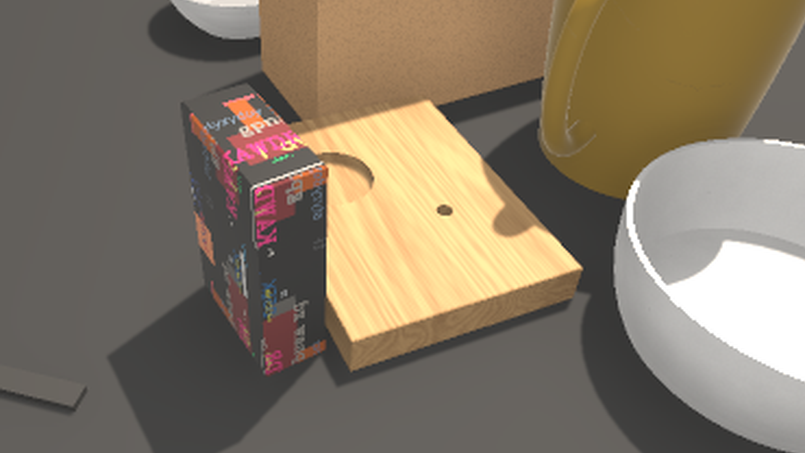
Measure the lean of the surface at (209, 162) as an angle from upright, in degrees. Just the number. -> 0
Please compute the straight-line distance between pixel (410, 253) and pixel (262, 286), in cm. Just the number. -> 7.5
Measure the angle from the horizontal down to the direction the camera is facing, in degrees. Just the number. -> 42
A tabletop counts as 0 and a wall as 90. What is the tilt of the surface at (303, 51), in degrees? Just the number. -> 90
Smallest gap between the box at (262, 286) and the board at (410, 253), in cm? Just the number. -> 0.5
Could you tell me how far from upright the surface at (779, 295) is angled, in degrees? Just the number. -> 90
